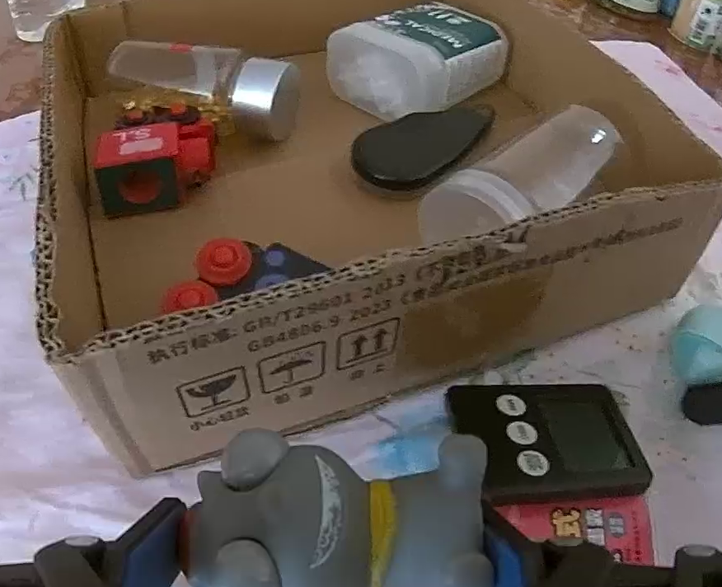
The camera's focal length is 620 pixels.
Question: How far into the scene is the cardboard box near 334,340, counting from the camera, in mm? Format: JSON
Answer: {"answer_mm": 176}

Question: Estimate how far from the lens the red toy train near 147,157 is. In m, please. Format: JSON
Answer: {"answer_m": 0.236}

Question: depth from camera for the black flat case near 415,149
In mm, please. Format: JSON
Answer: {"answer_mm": 273}

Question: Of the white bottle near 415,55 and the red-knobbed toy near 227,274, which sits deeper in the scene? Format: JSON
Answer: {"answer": "white bottle"}

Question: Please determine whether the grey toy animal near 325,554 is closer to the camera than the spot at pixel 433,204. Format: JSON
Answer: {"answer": true}

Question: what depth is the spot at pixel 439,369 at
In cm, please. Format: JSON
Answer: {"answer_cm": 21.6}

